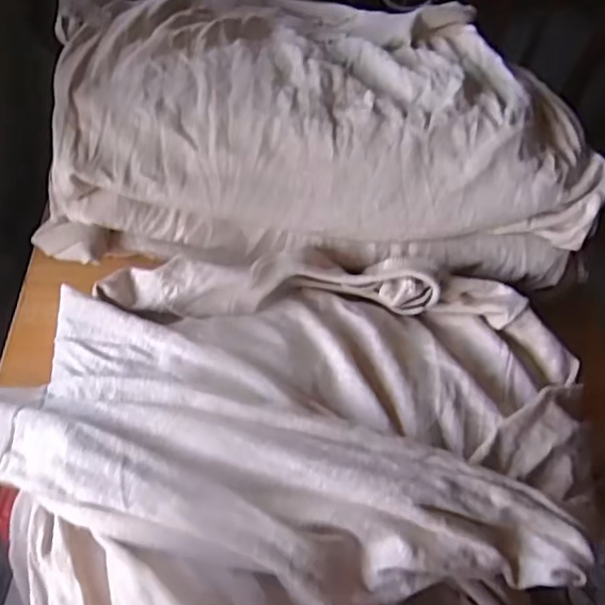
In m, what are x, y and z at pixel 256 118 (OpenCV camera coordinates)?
(-0.039, -0.153, 0.523)

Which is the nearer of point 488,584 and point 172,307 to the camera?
point 488,584

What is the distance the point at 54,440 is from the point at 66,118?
0.27 m

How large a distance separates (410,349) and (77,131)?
32.8 centimetres

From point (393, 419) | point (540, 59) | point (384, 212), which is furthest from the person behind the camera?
point (540, 59)

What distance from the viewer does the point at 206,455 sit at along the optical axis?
42.0 cm

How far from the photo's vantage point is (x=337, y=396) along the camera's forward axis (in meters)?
0.47

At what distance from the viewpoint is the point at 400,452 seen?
43.5cm

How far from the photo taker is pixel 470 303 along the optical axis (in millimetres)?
533

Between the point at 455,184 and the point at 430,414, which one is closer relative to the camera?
the point at 430,414

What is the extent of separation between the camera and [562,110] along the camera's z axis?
604 mm

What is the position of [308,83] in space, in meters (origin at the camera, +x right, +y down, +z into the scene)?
(0.004, -0.189, 0.548)

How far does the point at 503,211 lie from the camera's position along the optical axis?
0.55m

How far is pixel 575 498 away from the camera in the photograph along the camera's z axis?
457 mm

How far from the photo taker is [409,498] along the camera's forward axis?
0.41m

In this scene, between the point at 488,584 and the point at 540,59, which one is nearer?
the point at 488,584

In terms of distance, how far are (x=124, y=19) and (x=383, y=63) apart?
0.24 metres

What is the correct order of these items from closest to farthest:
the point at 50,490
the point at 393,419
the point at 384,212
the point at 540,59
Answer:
1. the point at 50,490
2. the point at 393,419
3. the point at 384,212
4. the point at 540,59

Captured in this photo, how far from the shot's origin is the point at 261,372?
0.46 meters

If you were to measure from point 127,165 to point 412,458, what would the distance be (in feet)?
1.05

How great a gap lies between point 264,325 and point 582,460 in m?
0.25

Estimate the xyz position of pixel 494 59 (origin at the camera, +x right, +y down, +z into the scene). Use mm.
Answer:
(178, -229, 621)

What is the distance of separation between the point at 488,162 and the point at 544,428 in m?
0.22
